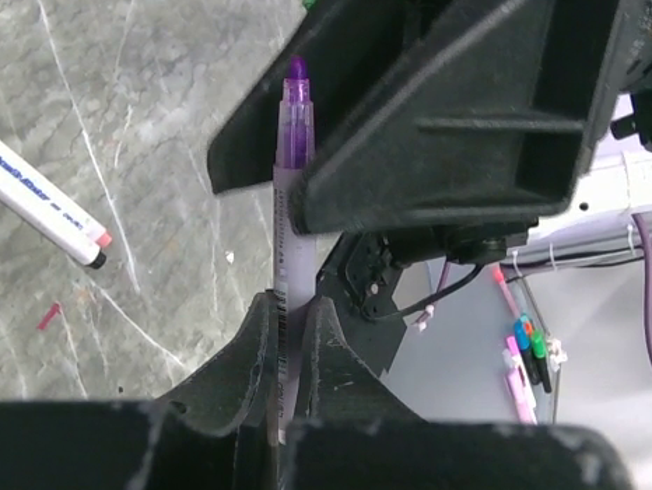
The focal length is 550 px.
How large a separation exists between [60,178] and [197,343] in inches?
5.13

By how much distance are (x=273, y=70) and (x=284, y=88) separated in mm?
17

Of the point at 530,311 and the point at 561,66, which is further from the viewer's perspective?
the point at 530,311

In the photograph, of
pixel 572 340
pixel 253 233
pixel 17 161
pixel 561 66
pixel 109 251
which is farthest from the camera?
pixel 572 340

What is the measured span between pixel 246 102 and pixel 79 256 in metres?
0.19

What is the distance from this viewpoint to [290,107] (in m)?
0.13

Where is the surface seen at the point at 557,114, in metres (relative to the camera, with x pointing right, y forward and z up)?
(0.058, 0.138, 0.033)

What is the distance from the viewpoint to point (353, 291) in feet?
1.62

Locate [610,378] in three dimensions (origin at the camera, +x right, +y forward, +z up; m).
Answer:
(0.546, 1.047, -0.256)

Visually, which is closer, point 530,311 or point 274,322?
point 274,322

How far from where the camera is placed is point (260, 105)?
5.59 inches

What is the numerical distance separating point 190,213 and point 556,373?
81.1cm

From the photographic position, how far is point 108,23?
1.139ft

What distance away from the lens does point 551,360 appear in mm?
927

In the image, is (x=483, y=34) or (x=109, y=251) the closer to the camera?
(x=483, y=34)

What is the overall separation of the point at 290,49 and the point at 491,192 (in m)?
0.07

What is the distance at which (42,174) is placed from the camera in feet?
0.96

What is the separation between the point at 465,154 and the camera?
0.13 m

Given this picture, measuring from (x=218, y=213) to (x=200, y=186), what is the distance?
0.076ft

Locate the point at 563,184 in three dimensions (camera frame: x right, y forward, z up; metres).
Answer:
(0.062, 0.143, 0.016)

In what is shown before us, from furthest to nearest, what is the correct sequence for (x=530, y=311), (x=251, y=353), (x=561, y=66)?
(x=530, y=311), (x=561, y=66), (x=251, y=353)

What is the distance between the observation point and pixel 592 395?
3.541 ft

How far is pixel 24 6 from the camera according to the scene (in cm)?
30.3
